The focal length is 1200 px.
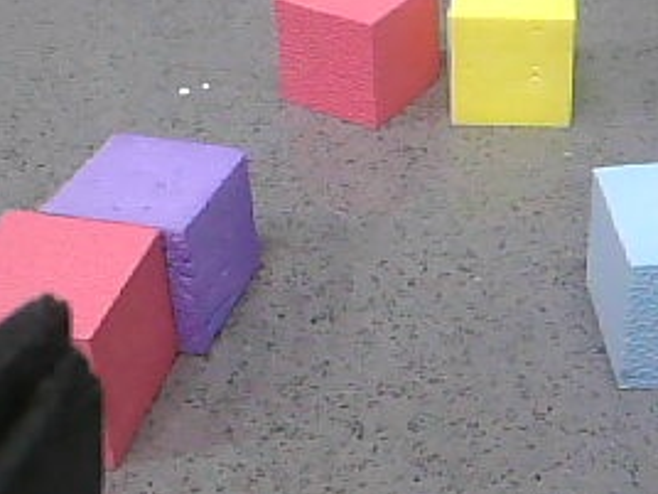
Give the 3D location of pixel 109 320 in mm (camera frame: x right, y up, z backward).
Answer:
(-72, -24, -412)

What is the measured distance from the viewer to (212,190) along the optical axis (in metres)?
0.46

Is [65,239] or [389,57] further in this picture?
[389,57]

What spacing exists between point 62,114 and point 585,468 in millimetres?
343

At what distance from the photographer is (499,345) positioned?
470 mm

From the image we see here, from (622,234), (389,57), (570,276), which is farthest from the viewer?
(389,57)

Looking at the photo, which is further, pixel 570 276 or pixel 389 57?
pixel 389 57

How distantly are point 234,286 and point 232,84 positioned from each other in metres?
0.18

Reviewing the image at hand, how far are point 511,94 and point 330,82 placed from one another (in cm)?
9.2

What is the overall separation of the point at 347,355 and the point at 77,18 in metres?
0.35

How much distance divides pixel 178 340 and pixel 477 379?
0.12 metres

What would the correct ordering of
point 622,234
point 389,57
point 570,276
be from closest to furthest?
point 622,234, point 570,276, point 389,57

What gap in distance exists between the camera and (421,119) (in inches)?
23.86

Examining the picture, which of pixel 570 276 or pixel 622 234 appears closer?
pixel 622 234

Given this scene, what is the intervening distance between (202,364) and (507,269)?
5.17 inches

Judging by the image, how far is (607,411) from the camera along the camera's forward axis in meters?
0.44

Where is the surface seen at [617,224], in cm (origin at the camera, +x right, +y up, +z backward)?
(10.4, 0.8, -42.8)

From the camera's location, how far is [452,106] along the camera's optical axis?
1.947 ft

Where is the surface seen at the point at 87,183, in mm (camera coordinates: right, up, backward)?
(-93, 25, -474)

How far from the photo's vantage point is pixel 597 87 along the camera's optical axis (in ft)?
2.03

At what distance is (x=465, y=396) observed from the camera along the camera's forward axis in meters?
0.45

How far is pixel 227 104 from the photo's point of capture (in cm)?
63.1

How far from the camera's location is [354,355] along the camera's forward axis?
472mm
